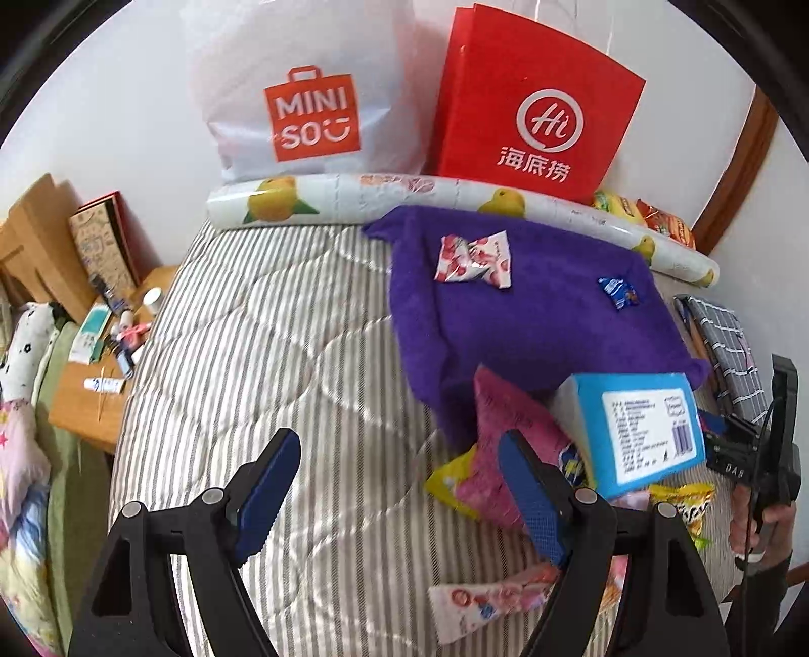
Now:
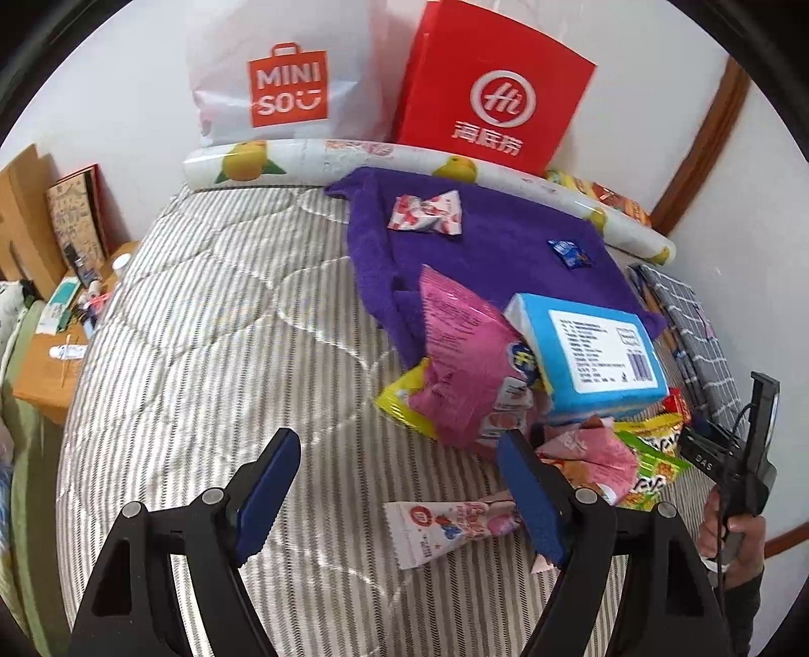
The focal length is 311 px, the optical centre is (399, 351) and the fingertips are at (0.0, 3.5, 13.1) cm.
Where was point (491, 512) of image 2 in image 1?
[525, 591]
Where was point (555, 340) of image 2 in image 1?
[605, 430]
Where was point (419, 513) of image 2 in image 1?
[460, 594]
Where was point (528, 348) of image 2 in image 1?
[577, 452]
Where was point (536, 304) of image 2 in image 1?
[590, 387]
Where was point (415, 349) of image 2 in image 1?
[464, 430]
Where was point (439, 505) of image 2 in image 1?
[479, 587]
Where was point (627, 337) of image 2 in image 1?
[674, 406]
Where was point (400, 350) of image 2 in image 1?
[448, 430]
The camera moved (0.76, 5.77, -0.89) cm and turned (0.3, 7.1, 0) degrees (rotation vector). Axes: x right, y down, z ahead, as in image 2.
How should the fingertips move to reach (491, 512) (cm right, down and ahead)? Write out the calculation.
In image 1: (525, 591)
Lens distortion: too large to triangulate
Depth by eye ≈ 15.4 cm
Right of the camera ≈ 5.2 cm
Down from the camera ≈ 9.2 cm
From the fingertips = (right, down, depth) − fingertips = (5.2, 9.2, 15.4) − (0.0, 3.5, 13.1) = (5.2, 5.7, 2.3) cm
Between the fingers? no
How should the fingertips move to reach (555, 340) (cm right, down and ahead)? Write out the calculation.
In image 1: (605, 430)
Lens distortion: too large to triangulate
Depth by eye ≈ 18.5 cm
Right of the camera ≈ 10.2 cm
Down from the camera ≈ -0.7 cm
From the fingertips = (right, down, depth) − fingertips = (10.2, -0.7, 18.5) − (0.0, 3.5, 13.1) = (10.2, -4.2, 5.4) cm
Between the fingers? no
